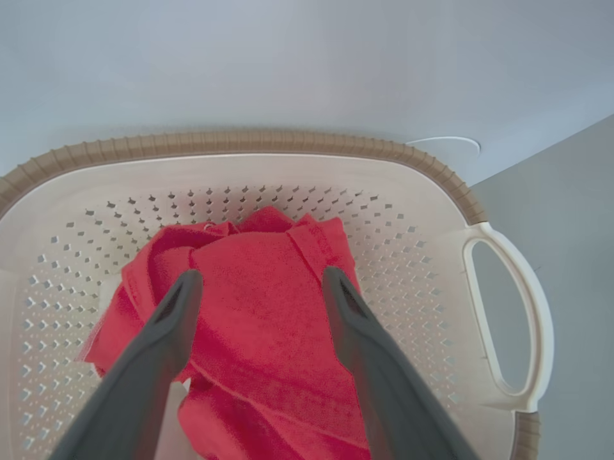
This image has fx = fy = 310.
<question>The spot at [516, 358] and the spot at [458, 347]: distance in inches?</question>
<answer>Roughly 9.2 inches.</answer>
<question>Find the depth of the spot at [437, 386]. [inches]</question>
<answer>Roughly 8.4 inches.</answer>
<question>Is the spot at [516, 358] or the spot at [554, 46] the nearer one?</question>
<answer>The spot at [554, 46].</answer>
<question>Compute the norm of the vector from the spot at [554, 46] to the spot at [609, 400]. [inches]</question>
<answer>Roughly 18.9 inches.</answer>
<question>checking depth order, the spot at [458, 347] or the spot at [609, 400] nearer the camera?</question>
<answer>The spot at [458, 347].</answer>
